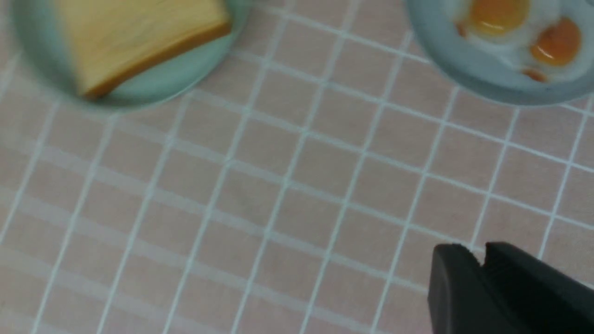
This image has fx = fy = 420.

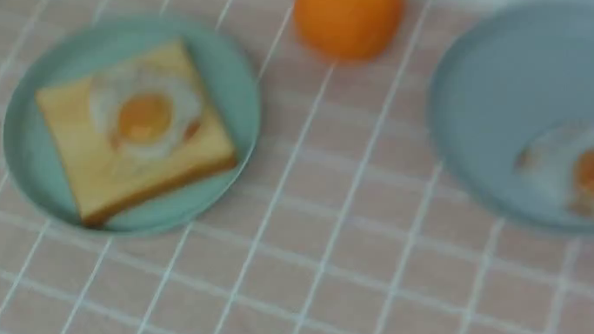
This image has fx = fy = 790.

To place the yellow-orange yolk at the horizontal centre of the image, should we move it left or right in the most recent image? Right
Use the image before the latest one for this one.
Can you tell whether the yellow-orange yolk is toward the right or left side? Right
